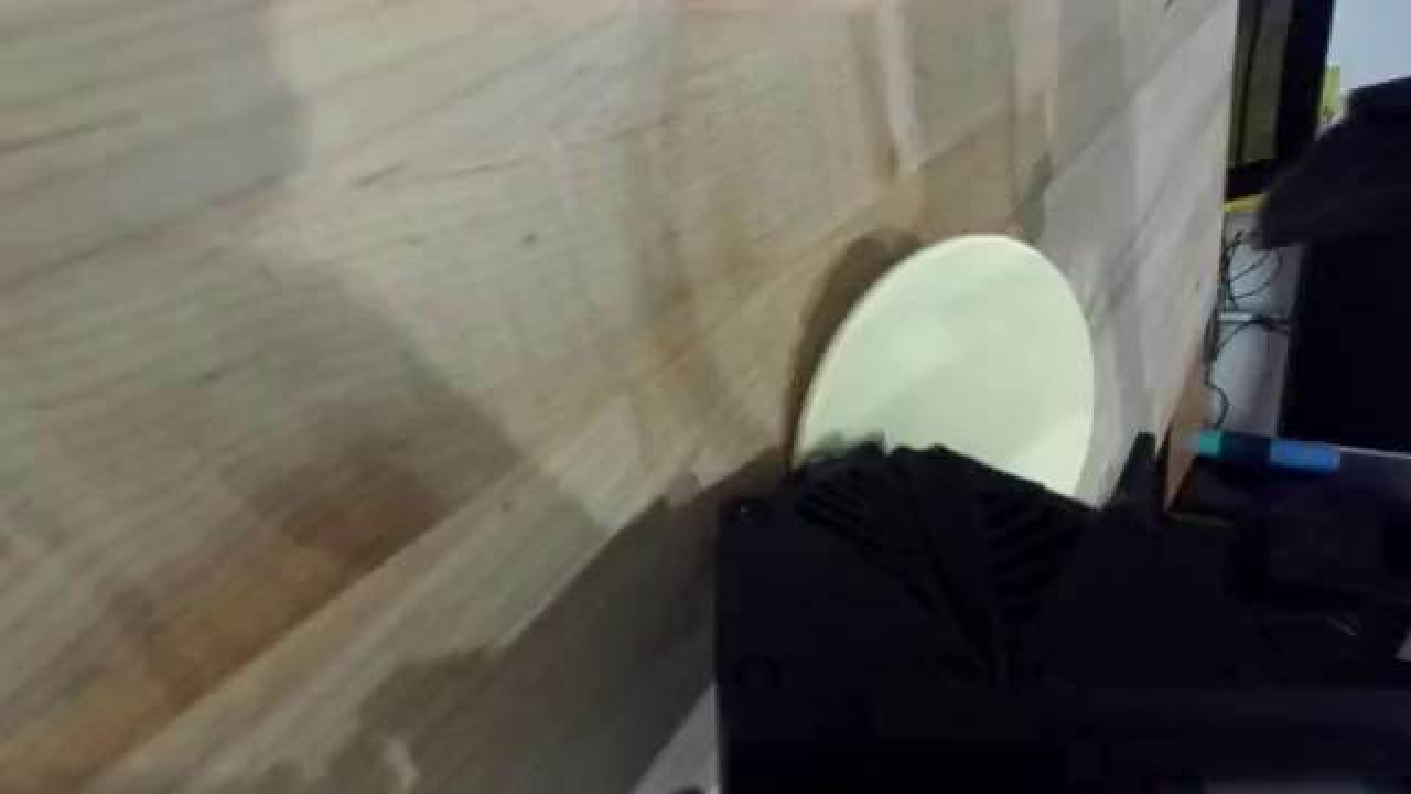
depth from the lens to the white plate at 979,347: 188mm
